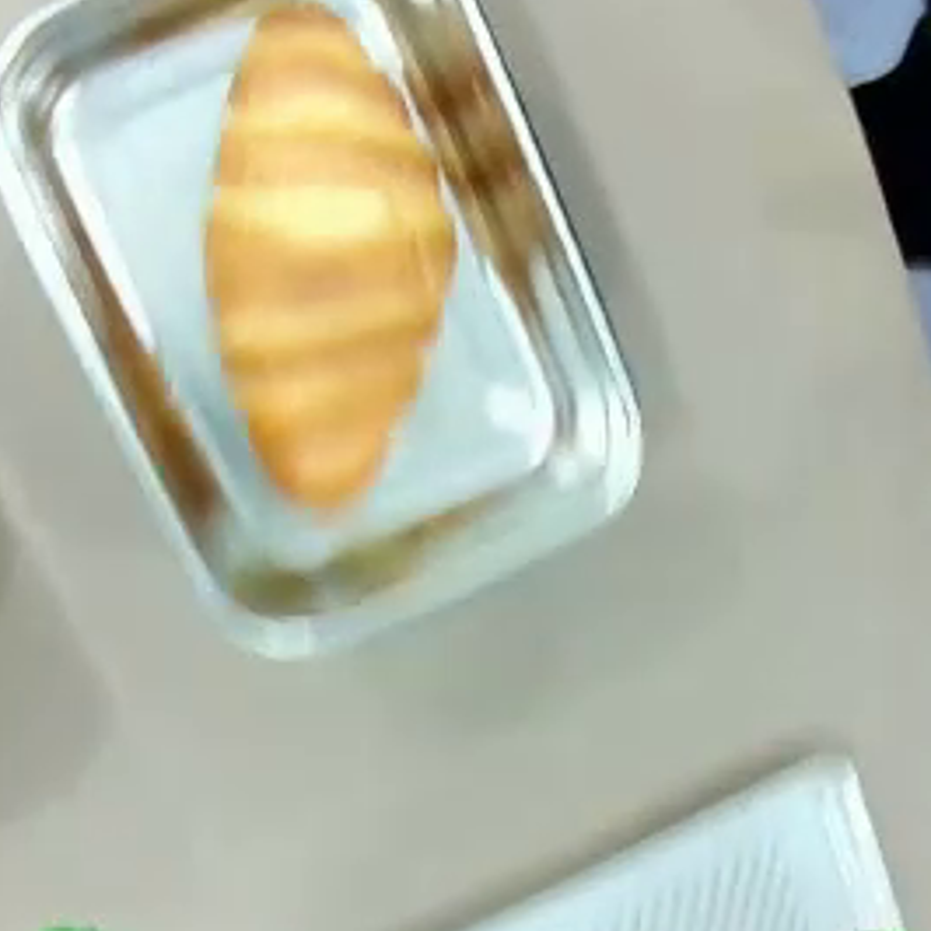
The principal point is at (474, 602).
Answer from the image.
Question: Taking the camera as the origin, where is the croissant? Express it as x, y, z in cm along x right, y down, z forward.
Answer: (-3.9, -9.1, 31.3)

